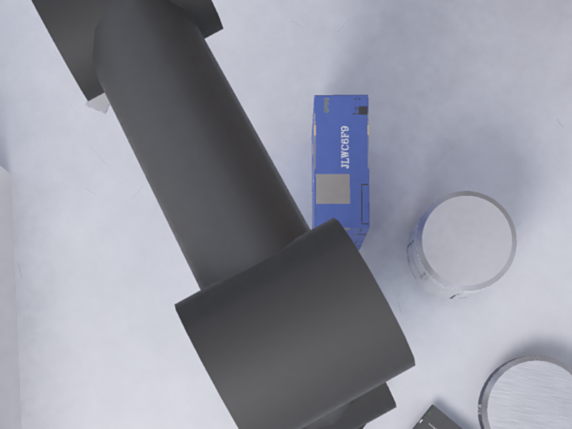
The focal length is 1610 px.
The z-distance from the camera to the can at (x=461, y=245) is 1.18 m.
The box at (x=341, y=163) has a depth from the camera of 1.11 m.
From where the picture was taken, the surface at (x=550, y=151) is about 1.29 m away.
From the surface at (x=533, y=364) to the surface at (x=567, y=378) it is 0.03 m.
